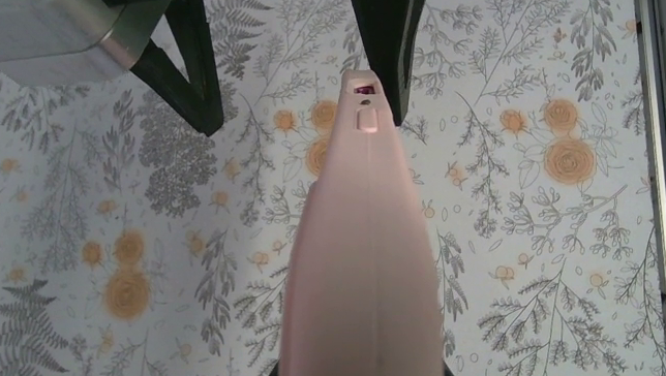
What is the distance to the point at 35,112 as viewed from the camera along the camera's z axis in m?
0.483

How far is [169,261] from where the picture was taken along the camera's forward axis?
0.411 meters

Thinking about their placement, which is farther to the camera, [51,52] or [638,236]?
[638,236]

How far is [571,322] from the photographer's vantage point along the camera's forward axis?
1.085 feet

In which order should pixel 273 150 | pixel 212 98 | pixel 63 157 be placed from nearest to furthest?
1. pixel 212 98
2. pixel 273 150
3. pixel 63 157

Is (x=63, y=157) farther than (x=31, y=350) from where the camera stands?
Yes

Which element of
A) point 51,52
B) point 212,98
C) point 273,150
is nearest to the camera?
point 51,52

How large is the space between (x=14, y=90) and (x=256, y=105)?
28.4 centimetres

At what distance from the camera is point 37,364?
1.366ft

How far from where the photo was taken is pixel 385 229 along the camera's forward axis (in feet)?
0.227

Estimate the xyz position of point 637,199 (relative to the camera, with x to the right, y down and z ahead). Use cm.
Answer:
(24.0, 0.9, 33.9)

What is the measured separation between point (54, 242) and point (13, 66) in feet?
1.285

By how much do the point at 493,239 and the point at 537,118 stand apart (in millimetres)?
110

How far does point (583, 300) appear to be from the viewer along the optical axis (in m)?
0.333

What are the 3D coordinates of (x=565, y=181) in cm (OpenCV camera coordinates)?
(18.9, -0.5, 35.4)

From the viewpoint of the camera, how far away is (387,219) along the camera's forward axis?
0.070 meters

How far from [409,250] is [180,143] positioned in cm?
40.4

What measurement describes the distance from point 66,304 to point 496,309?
382 mm

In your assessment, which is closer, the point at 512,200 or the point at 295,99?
the point at 512,200

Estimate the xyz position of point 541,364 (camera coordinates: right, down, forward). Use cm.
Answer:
(15.6, 13.2, 32.9)

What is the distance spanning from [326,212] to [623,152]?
366 millimetres

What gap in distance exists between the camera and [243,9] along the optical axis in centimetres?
45.7

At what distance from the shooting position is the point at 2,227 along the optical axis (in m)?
0.458
